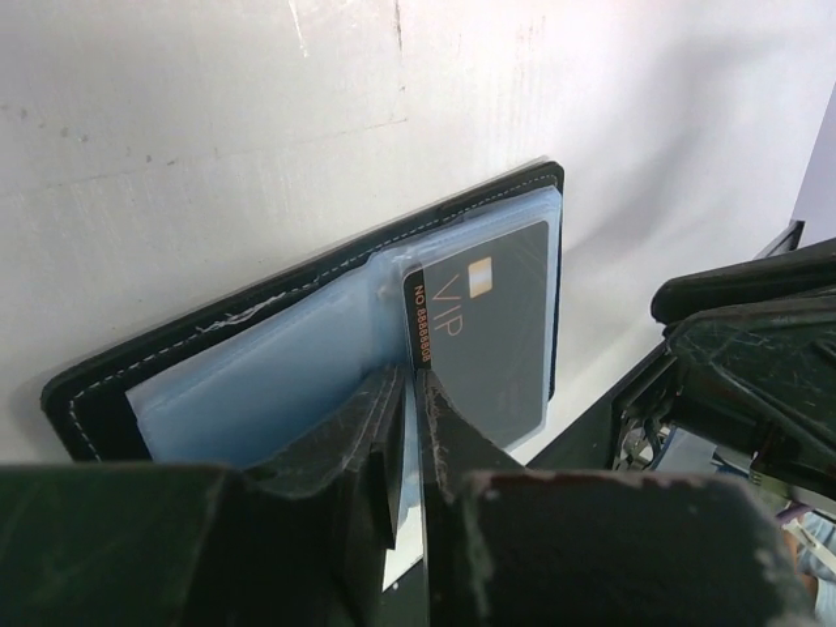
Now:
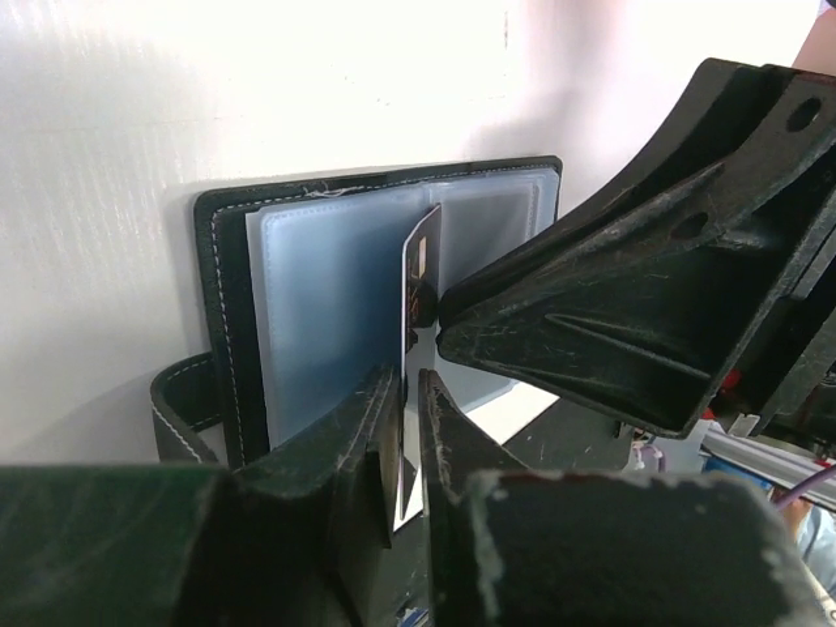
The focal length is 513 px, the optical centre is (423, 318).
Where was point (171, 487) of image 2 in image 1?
on the gripper
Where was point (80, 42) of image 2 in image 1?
out of view
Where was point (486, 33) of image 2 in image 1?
[358, 28]
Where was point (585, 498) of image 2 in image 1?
on the gripper
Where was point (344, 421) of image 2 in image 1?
on the gripper
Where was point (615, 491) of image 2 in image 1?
on the gripper
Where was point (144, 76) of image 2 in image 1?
out of view
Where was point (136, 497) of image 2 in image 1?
on the gripper
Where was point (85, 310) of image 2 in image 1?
out of view
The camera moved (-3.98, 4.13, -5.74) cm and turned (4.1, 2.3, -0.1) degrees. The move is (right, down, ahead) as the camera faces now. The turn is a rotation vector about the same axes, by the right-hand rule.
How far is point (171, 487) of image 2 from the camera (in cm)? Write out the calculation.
In image 1: it moves with the camera, so can't triangulate
Depth by eye ~ 3.3 cm
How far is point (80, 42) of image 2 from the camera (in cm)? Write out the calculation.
In image 1: out of view, so can't triangulate
Depth by eye ~ 9.4 cm
